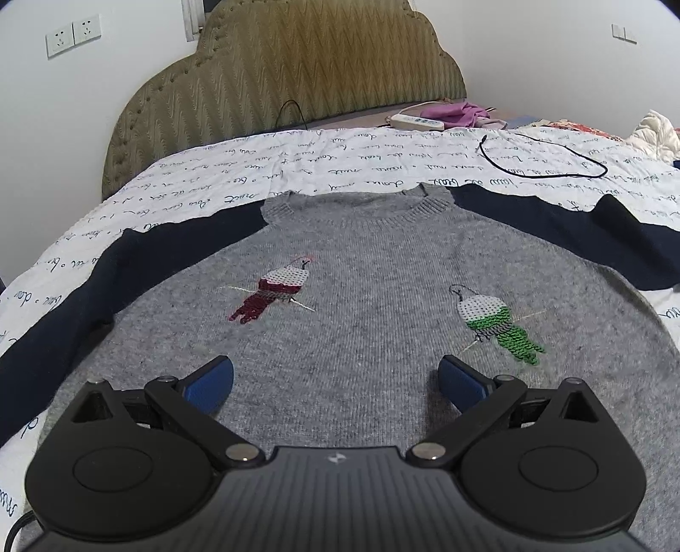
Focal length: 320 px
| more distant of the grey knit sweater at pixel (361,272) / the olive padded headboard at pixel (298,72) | the olive padded headboard |
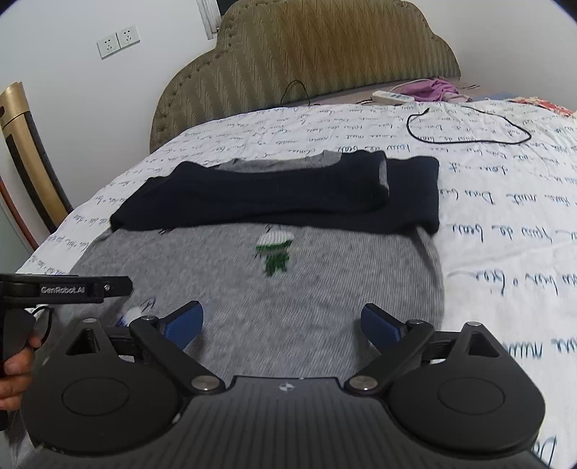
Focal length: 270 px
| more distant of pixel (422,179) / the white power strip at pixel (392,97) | the white power strip at pixel (392,97) |
